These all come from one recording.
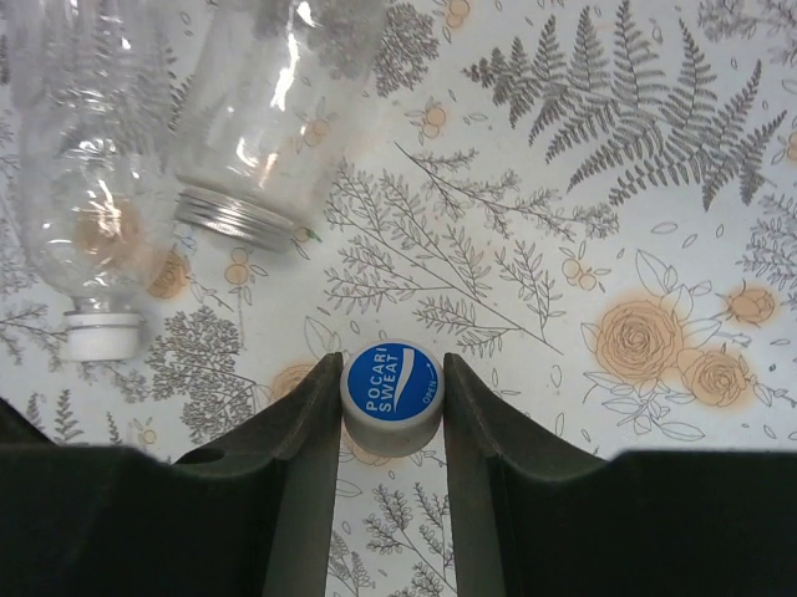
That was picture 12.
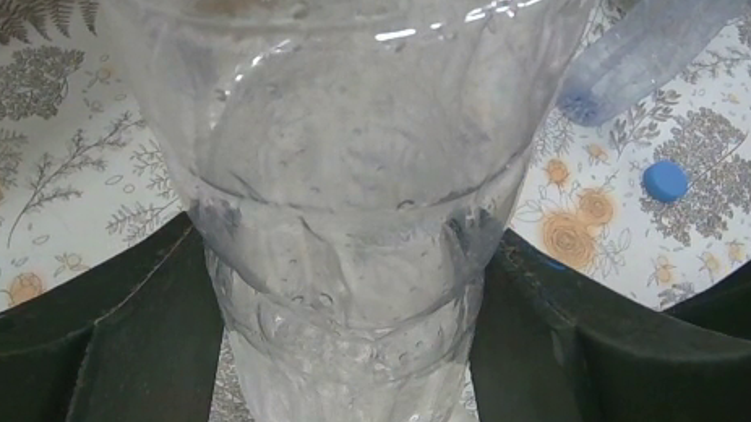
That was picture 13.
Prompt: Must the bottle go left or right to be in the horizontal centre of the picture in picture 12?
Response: right

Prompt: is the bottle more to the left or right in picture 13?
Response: right

